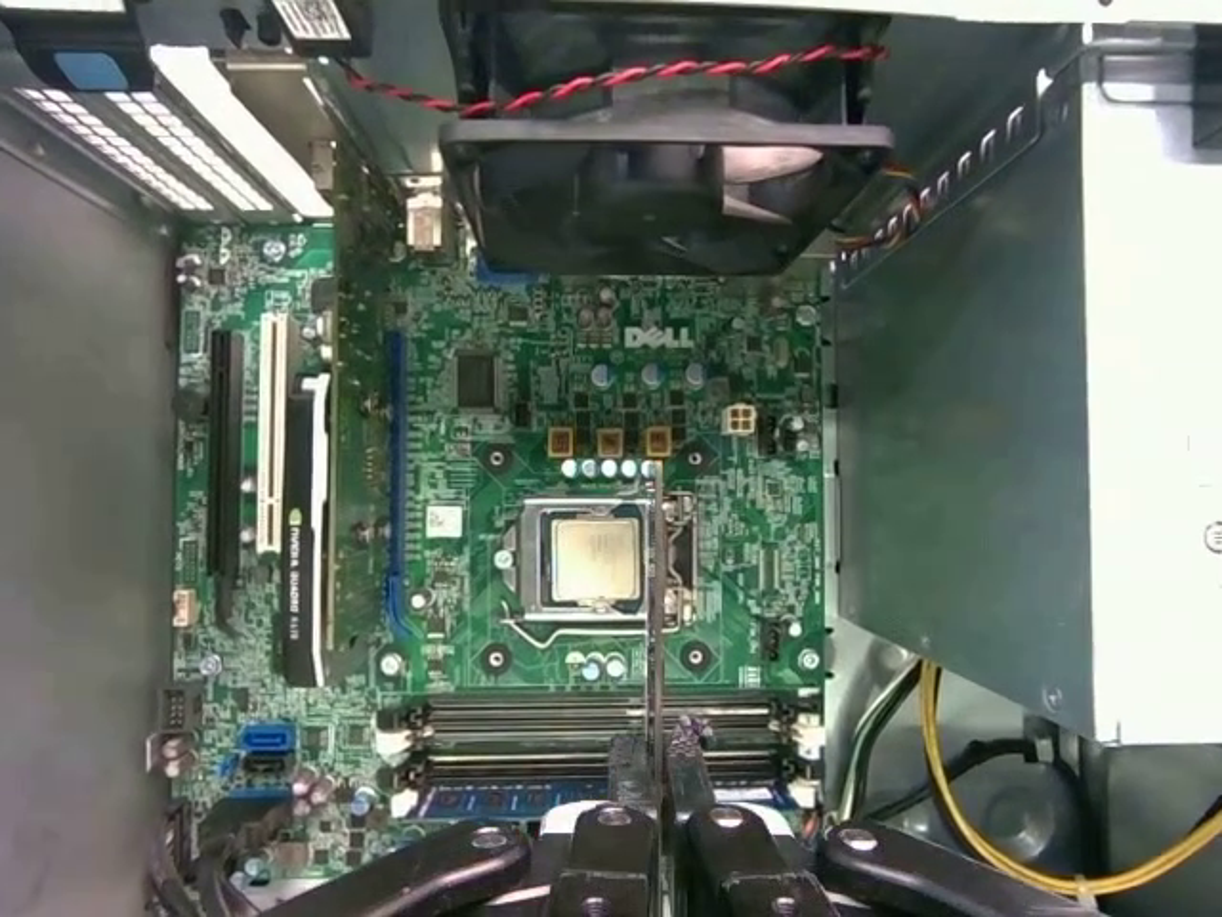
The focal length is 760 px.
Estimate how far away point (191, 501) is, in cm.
28.0
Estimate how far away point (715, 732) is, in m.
0.284
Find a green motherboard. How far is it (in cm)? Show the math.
Position in the image: (510, 415)
Edge pixels: (176, 521), (821, 545)
Span in pixels = √((821 - 176)² + (545 - 521)²) = 645 px
True span ≈ 24.4 cm
Distance from the camera = focal length × true span / span in pixels = 760 × 24.4 / 645 = 28.8 cm
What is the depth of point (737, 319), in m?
0.282
